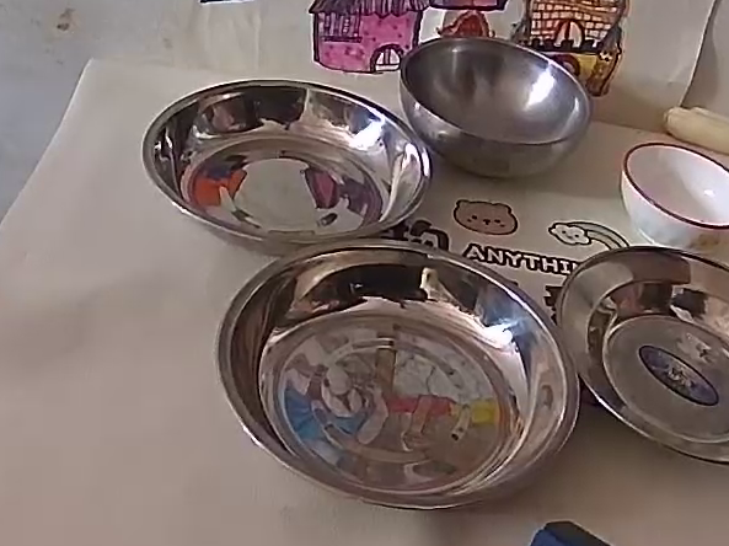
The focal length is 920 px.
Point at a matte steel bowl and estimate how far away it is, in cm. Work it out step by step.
Location: (498, 108)
Edges: (399, 80), (582, 135)
Apparent size = √((582 − 399)² + (135 − 80)²) = 191 px
Actual size ≈ 12.3 cm
Depth = focal length × actual size ÷ apparent size = 920 × 12.3 ÷ 191 = 59.2 cm
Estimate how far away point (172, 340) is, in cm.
45.8
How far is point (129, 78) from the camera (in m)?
0.642
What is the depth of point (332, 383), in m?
0.428
